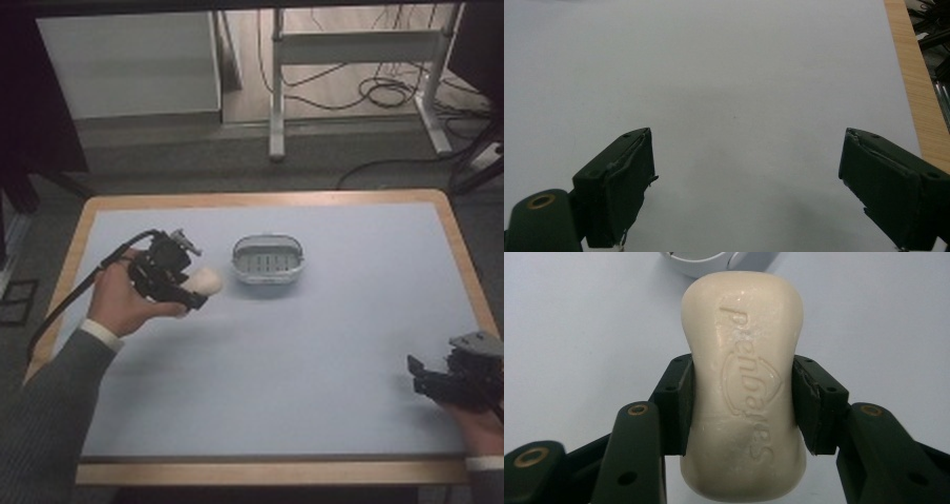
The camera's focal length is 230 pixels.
Q: From the dish at (698, 263), how far is the soap at (745, 382)?
A: 136 millimetres
Q: Give me the depth of the soap at (745, 382).
A: 90 millimetres
Q: Pixel (515, 335) and pixel (598, 435): distance?
A: 129 millimetres
Q: Could you tell me how far apart pixel (708, 444) and pixel (927, 295) really are?
A: 259 millimetres
